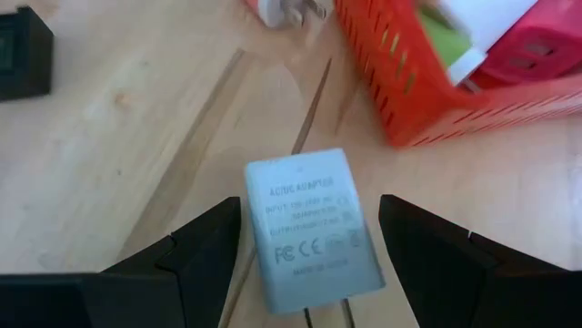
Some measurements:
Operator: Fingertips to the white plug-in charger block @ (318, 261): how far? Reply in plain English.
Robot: From the end effector fingertips to the white plug-in charger block @ (318, 261) it is 2.4 centimetres.
